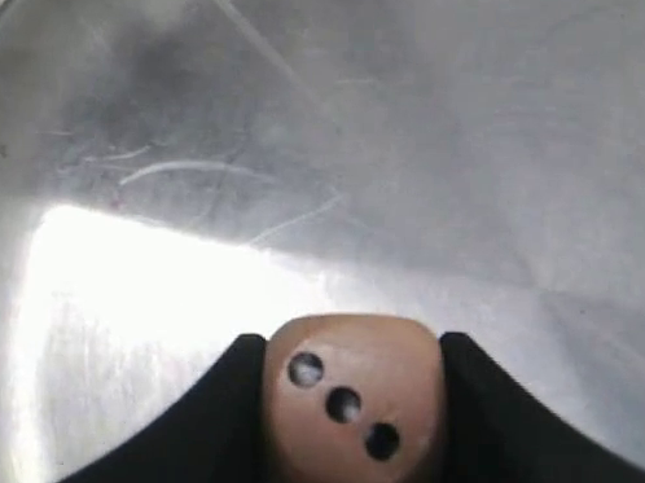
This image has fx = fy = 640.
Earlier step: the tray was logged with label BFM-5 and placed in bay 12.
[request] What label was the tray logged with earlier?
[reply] The tray was logged with label BFM-5.
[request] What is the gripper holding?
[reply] The gripper is holding a die.
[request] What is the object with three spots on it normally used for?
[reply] Rolling in games
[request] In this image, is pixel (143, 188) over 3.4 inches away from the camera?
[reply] yes
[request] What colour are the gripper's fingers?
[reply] The gripper's fingers are black.
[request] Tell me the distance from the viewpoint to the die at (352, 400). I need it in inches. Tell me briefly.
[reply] Looks like 3.9 inches.
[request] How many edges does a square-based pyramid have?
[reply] Eight
